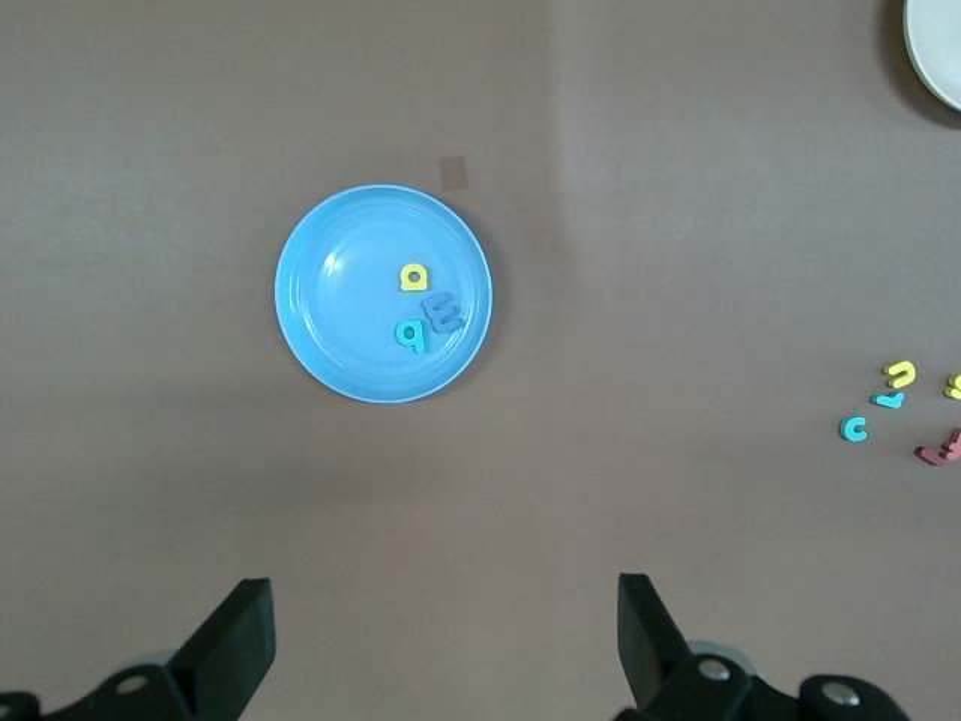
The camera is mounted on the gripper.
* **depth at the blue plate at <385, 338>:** 55.2cm
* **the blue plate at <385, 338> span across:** 19.7cm
